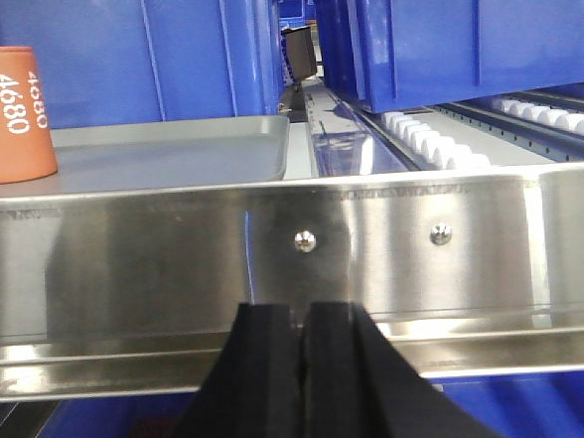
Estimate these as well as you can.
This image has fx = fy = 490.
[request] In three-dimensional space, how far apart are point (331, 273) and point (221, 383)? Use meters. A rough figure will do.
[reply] 0.13 m
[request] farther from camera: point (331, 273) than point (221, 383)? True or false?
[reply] true
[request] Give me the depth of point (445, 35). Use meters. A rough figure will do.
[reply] 0.59 m
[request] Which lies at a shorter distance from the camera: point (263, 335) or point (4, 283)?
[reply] point (263, 335)
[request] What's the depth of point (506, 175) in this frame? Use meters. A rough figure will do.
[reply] 0.20 m
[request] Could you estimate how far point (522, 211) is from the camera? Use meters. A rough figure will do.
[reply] 0.21 m
